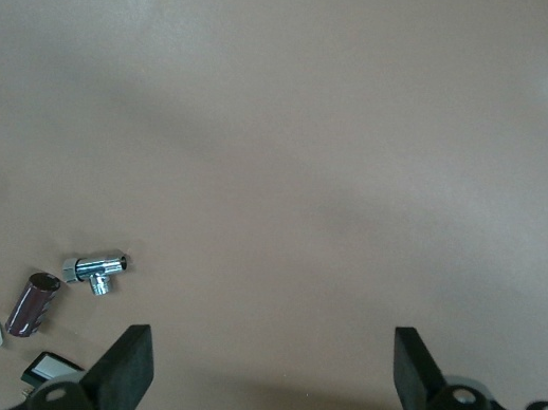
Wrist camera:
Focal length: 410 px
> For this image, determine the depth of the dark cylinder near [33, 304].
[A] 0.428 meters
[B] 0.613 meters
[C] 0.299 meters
[A]
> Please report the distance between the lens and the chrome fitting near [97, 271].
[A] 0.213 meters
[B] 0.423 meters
[B]
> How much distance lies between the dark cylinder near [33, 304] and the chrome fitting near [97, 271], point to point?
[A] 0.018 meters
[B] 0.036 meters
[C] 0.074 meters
[C]
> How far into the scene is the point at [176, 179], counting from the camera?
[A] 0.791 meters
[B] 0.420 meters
[B]
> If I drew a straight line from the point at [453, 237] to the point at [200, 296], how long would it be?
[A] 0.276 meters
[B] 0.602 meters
[A]
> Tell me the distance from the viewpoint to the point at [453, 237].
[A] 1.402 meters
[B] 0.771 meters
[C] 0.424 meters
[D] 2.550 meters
[C]
